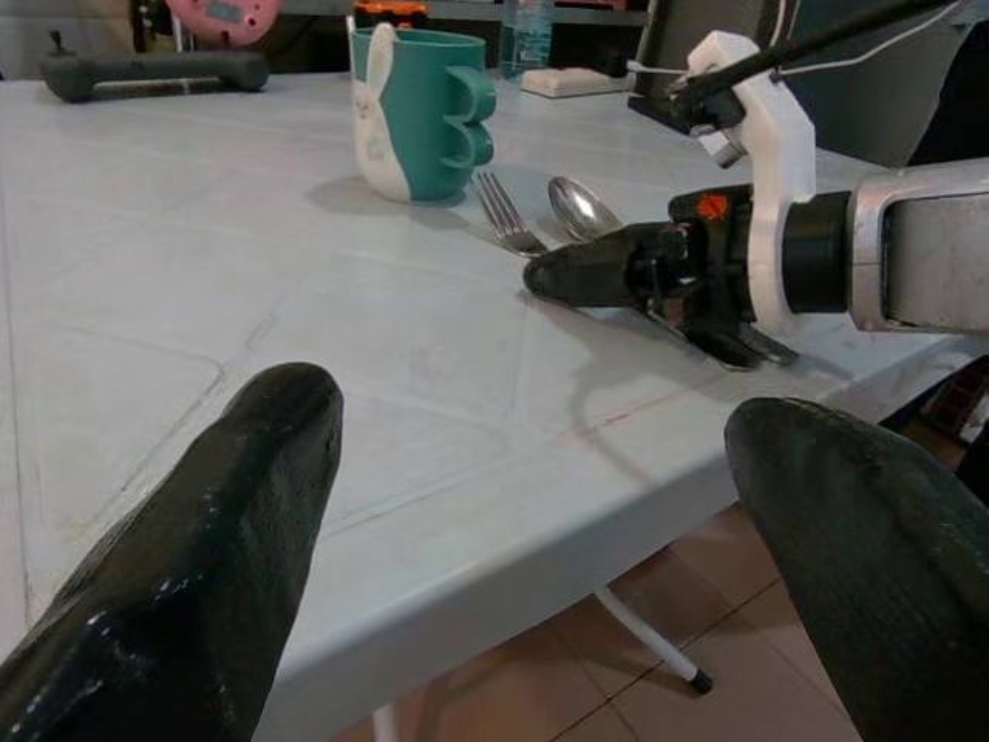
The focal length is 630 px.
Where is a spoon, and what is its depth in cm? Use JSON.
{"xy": [581, 212], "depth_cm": 37.1}
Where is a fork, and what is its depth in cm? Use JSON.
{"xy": [513, 235], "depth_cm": 35.9}
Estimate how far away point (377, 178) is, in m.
0.393
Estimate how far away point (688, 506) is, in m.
0.225
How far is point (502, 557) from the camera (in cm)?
17.3
